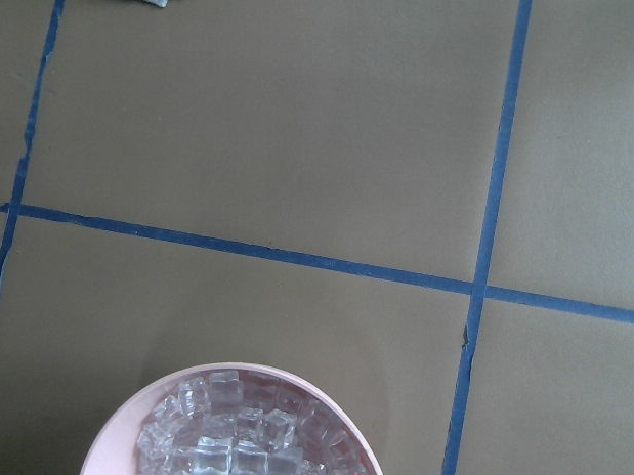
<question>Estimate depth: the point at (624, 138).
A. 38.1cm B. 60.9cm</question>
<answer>A. 38.1cm</answer>
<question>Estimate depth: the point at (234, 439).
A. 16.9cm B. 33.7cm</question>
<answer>B. 33.7cm</answer>
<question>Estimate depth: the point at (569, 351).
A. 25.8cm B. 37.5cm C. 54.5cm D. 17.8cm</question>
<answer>B. 37.5cm</answer>
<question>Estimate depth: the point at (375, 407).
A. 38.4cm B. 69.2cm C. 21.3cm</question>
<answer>A. 38.4cm</answer>
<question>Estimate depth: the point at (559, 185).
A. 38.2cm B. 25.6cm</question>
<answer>A. 38.2cm</answer>
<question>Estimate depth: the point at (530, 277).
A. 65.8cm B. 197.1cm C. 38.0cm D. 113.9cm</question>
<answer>C. 38.0cm</answer>
